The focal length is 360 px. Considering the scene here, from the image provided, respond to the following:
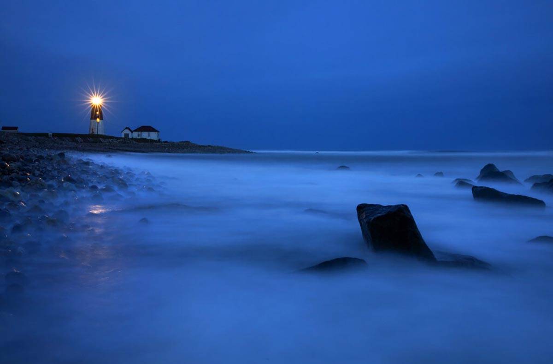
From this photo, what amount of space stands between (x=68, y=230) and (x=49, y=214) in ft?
1.72

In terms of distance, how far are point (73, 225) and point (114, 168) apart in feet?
21.0

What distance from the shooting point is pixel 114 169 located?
9414mm

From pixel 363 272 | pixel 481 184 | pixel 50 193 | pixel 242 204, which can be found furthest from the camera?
pixel 481 184

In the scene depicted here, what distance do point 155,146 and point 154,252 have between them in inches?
1578

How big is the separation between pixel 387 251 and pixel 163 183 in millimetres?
6678

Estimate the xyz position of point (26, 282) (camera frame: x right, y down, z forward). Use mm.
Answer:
(-1652, 659, 2385)

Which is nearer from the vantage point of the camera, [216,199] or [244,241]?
[244,241]

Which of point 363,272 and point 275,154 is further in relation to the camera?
point 275,154

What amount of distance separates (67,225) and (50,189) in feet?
4.85

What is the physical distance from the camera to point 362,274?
108 inches

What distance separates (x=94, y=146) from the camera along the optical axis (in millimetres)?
27297

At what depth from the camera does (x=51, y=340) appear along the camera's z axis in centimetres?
176

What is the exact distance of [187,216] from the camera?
196 inches

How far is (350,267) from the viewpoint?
280cm

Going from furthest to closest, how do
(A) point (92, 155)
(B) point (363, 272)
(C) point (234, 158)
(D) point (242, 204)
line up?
(C) point (234, 158) → (A) point (92, 155) → (D) point (242, 204) → (B) point (363, 272)

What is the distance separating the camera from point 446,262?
9.54ft

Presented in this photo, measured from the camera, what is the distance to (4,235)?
319 cm

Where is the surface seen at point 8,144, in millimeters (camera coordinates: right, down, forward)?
(-8003, -1113, 10781)

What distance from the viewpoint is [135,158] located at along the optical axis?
19.8 m

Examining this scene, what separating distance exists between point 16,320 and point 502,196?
6879 millimetres

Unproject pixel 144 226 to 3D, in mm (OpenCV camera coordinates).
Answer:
(-1546, 518, 4234)

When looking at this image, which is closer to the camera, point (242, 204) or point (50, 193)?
point (50, 193)
